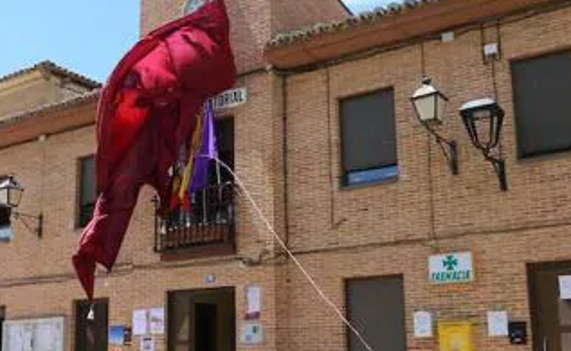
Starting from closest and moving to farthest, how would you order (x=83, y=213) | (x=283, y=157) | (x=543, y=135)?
1. (x=543, y=135)
2. (x=283, y=157)
3. (x=83, y=213)

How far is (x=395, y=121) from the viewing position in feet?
39.8

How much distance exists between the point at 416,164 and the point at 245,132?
121 inches

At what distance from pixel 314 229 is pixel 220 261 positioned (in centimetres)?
174

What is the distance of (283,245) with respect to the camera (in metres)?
12.4

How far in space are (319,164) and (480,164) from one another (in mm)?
2639

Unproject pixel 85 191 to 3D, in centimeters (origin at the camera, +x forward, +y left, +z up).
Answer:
(1565, 411, -33)

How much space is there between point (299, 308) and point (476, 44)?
4847 millimetres

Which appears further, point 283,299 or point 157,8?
point 157,8

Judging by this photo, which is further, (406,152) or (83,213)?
(83,213)

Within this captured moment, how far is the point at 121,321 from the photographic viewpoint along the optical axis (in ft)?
46.1

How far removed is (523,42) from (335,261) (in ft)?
13.8

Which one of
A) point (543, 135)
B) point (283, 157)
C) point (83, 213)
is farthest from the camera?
point (83, 213)

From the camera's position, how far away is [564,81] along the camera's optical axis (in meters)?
11.0

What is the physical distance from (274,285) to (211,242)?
4.75ft

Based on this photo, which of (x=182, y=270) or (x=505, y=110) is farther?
(x=182, y=270)

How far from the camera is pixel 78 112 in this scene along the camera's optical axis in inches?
614

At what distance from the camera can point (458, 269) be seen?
11.0 m

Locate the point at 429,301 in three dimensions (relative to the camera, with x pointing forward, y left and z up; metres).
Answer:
(11.15, -2.04, -1.80)

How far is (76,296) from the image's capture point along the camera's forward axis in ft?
49.1

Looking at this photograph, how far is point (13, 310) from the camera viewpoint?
15.8 meters

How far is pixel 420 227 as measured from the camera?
1143cm

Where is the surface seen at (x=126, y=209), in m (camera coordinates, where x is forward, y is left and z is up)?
(11.11, 2.31, -0.50)
